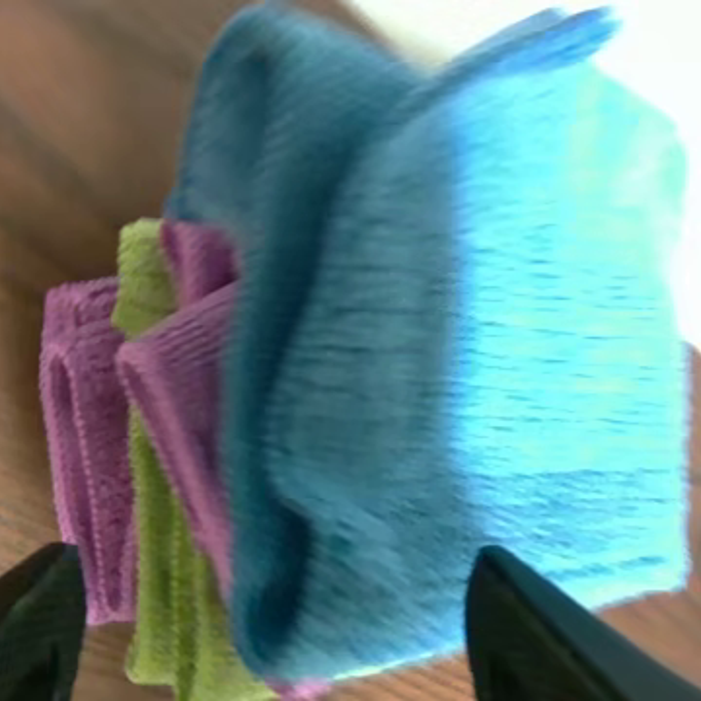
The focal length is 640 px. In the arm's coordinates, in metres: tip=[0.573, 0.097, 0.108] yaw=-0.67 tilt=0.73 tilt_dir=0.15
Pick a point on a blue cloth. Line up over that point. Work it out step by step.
Blue cloth: at (462, 333)
Spot straight below the gripper: (86, 486)
Gap right in the image ~ 0.036 m
Gap up in the image ~ 0.038 m
Image right, in the arm's axes = (cos(yaw), sin(yaw)) = (cos(-0.67), sin(-0.67)) = (0.784, -0.621)
Image up, in the arm's axes = (-sin(yaw), cos(yaw)) = (0.621, 0.784)
Move = gap right * image right + gap up * image up = 0.036 * (0.784, -0.621) + 0.038 * (0.621, 0.784) = (0.052, 0.007) m
Target = tip + move = (0.573, 0.097) + (0.052, 0.007) = (0.625, 0.104) m
Distance to move = sqrt(0.052**2 + 0.007**2) = 0.052 m
Lined up before moving (within 0.02 m)? 0.052 >= 0.02, so no
